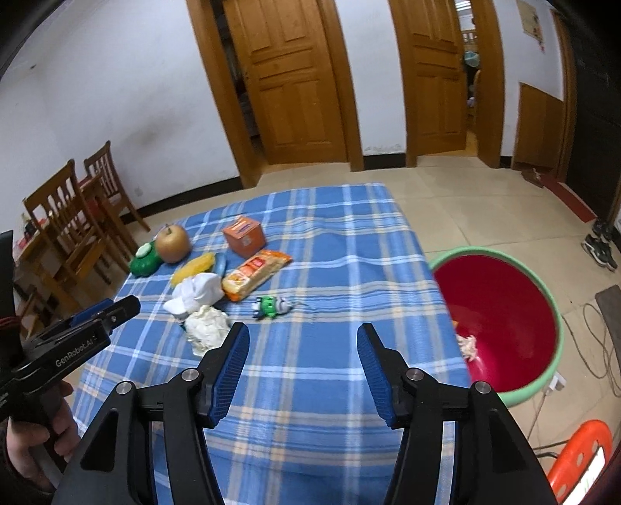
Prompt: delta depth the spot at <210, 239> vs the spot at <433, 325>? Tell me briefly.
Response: 20.6 cm behind.

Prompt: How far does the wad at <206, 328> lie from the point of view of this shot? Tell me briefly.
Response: About 23.1 cm from the camera.

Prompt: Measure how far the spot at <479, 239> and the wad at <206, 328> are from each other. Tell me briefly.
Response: They're about 130.9 cm apart.

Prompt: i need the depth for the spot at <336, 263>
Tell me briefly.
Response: It's roughly 32.2 cm from the lens.

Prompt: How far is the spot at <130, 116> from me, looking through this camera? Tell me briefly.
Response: 133.1 cm, roughly.

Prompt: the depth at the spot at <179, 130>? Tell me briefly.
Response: Approximately 150.4 cm.

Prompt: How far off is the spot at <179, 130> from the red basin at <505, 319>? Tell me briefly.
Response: Estimated: 215.4 cm.

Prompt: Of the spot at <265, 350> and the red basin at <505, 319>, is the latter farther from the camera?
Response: yes

